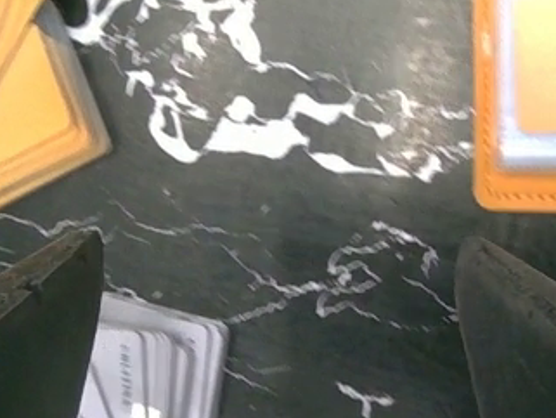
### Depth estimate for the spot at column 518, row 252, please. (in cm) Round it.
It's 20 centimetres away.

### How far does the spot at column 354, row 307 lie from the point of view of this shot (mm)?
220 millimetres, roughly.

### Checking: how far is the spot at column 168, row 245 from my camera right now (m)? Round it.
Depth: 0.24 metres.

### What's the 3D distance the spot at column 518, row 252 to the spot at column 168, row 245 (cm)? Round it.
Just about 11 centimetres.

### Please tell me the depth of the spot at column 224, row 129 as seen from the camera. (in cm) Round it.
Its depth is about 23 centimetres.

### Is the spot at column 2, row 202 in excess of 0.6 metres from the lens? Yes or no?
No.

